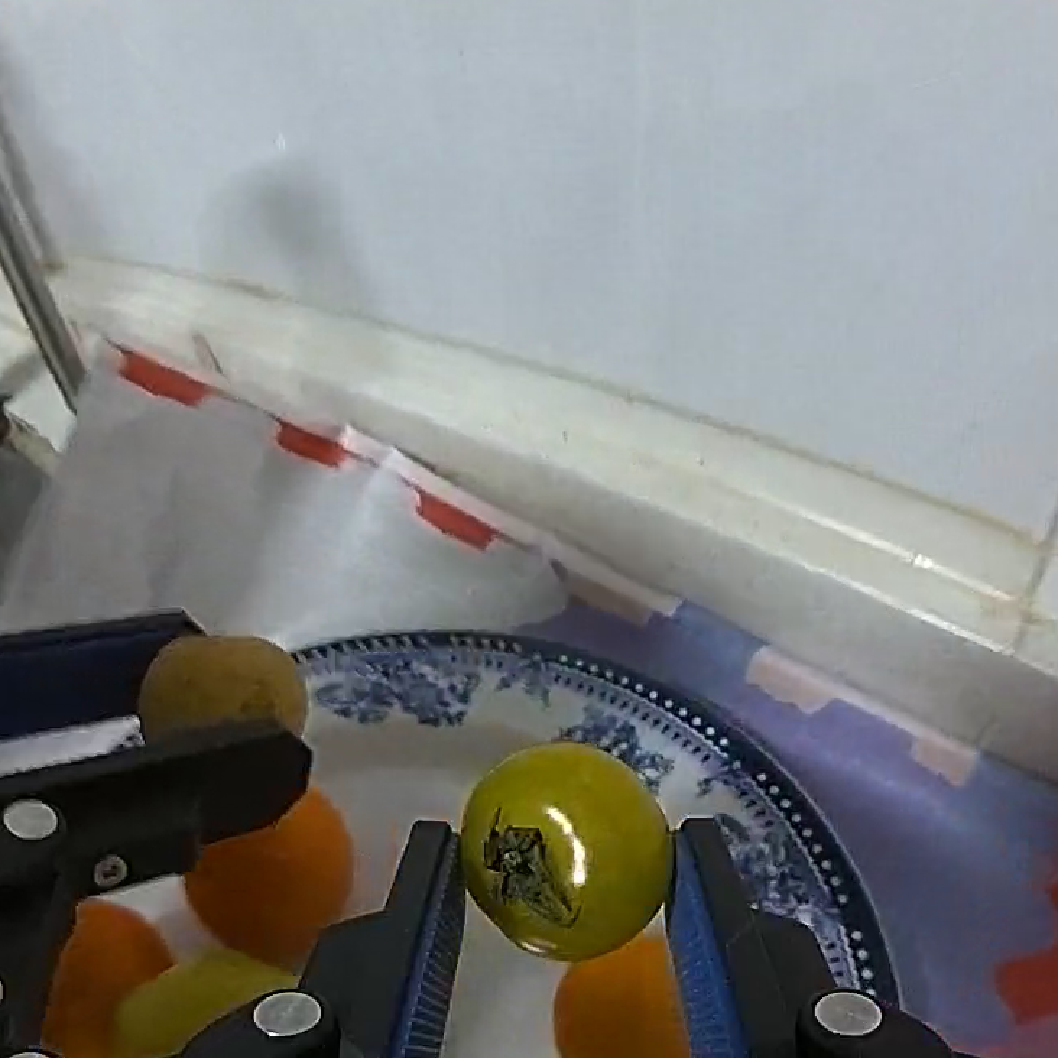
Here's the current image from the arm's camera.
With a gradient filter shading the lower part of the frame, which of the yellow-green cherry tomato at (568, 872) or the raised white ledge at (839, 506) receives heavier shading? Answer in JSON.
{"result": "the yellow-green cherry tomato"}
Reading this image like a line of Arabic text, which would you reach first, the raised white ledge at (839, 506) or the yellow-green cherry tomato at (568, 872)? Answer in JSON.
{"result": "the raised white ledge"}
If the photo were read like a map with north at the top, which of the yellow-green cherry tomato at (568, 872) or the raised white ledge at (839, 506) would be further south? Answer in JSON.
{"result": "the yellow-green cherry tomato"}
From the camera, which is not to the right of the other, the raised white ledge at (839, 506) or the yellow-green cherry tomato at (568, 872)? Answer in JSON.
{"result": "the yellow-green cherry tomato"}
